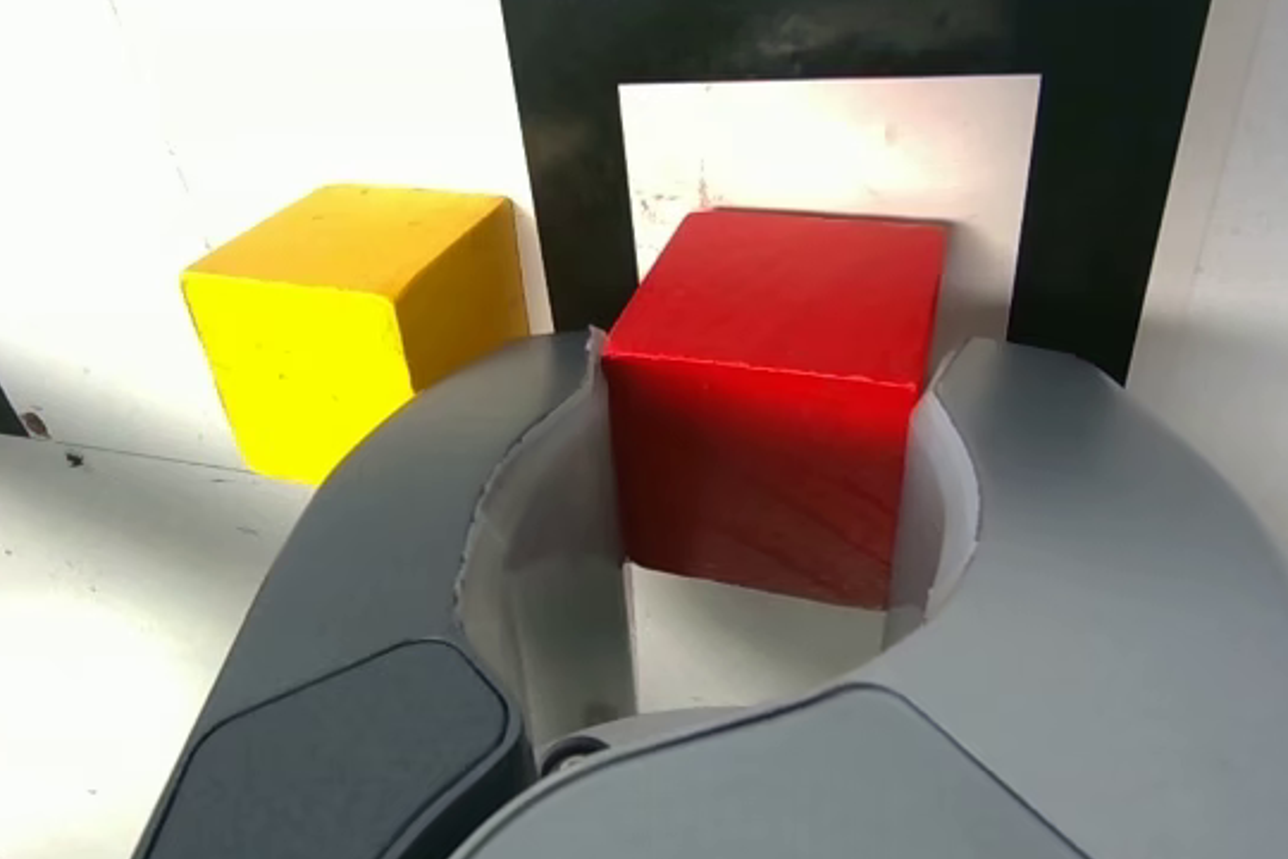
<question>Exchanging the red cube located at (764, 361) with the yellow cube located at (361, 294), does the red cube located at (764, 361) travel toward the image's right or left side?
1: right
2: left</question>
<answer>2</answer>
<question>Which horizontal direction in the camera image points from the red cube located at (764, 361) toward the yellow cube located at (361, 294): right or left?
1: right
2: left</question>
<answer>2</answer>
